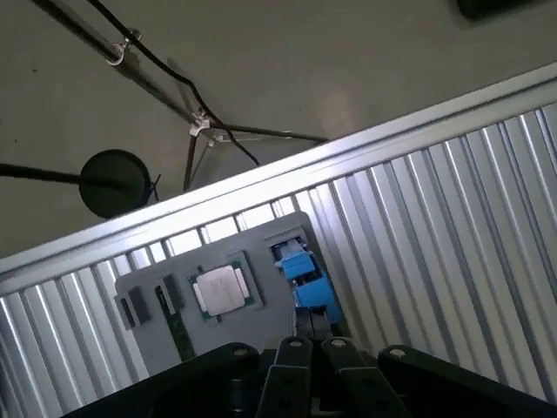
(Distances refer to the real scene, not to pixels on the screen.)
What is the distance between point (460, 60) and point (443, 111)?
3.332ft

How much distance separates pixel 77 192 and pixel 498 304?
48.45 inches

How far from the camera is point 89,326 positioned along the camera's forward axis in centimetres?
35.0

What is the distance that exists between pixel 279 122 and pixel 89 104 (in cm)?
65.0

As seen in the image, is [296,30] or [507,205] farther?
[296,30]

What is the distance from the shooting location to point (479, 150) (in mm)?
346

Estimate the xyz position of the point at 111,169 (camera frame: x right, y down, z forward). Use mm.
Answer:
(-536, -143, 1106)

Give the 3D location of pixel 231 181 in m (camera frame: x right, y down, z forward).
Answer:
(-0.046, -0.032, 0.347)

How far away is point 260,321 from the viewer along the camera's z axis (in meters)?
0.337

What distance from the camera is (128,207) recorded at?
1.100 meters

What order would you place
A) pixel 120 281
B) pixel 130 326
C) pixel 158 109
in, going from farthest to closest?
1. pixel 158 109
2. pixel 120 281
3. pixel 130 326

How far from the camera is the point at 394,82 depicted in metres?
1.158

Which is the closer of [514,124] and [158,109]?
[514,124]

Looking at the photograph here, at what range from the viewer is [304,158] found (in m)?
0.345

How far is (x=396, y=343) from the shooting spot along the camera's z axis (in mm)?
343

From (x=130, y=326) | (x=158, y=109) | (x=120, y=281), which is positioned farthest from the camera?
(x=158, y=109)

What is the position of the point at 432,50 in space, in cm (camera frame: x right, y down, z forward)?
(52.2, -55.2, 115.8)

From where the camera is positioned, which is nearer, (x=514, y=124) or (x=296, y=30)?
(x=514, y=124)

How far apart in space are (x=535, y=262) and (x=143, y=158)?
1.105 metres

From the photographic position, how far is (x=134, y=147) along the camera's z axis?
1.155 metres

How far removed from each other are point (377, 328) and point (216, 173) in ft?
2.897

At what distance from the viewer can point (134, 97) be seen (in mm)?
1158

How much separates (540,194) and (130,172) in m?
1.067
